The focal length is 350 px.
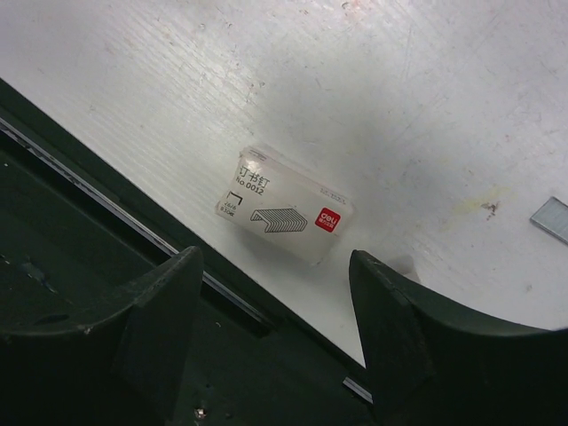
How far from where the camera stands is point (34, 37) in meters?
0.151

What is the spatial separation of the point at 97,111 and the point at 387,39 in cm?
13.0

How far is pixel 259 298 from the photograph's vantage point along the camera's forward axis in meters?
0.194

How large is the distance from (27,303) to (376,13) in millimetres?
252

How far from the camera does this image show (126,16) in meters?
0.141

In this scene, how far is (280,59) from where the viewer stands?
5.48 inches

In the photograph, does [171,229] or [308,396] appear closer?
[171,229]

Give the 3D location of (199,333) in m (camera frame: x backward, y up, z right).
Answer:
(-0.208, -0.073, -0.050)

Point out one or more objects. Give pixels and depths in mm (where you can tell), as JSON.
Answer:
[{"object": "clear staple box", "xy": [284, 216]}, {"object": "black rail", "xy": [232, 296], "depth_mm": 198}]

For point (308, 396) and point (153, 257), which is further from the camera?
point (308, 396)

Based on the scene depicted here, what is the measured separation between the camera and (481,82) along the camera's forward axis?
13.1 cm

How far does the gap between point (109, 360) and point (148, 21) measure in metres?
0.130

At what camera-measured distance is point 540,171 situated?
140 millimetres

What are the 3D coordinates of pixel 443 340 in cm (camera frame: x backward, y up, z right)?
(-6.6, -2.4, 3.1)

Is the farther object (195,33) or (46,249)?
(46,249)

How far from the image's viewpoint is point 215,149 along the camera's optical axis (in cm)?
15.9

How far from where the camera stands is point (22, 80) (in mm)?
160

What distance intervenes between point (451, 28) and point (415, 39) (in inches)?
0.49
